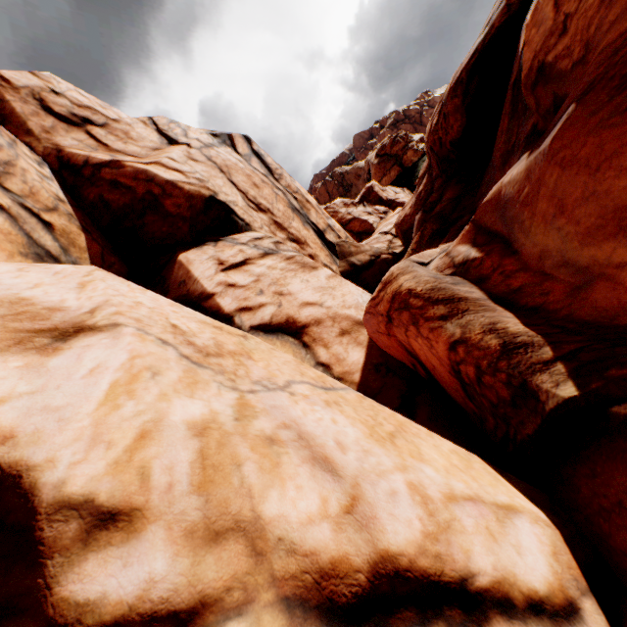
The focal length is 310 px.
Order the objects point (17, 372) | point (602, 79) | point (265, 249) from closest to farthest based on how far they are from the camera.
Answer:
point (17, 372) < point (602, 79) < point (265, 249)

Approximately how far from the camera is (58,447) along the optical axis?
267 centimetres

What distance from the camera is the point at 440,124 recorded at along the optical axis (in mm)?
11086

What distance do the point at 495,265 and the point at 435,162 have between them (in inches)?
398

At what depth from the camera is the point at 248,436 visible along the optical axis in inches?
120

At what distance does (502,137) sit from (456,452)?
7.94 meters

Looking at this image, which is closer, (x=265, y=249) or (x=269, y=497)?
(x=269, y=497)

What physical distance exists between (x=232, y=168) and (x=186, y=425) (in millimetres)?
15553

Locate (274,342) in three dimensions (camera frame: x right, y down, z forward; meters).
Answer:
(-1.01, 0.75, 8.15)

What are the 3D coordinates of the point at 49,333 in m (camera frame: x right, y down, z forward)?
(-3.29, 0.25, 3.91)

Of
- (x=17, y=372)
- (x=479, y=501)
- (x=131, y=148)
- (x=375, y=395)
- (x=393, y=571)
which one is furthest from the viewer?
(x=131, y=148)

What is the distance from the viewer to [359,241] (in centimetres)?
3259

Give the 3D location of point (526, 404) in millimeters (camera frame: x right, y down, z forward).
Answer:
(2569, 1092, 3779)

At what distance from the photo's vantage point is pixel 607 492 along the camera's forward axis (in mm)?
2699

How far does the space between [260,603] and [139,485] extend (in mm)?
1212

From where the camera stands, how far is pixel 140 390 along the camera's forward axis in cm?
318

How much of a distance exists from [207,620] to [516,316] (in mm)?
4816

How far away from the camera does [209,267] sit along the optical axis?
34.6 feet

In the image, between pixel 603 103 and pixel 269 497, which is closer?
pixel 269 497

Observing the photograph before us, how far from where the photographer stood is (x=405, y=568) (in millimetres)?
2365

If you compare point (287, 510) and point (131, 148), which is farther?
point (131, 148)

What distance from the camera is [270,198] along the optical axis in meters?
17.1

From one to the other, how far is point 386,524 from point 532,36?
7.64 m
